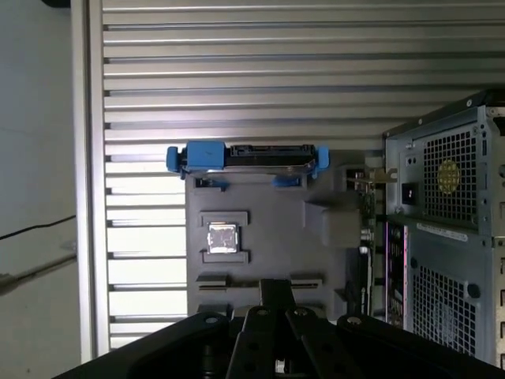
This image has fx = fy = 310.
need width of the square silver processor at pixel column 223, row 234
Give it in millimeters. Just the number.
35

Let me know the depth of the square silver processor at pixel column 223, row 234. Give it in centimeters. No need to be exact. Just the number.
36

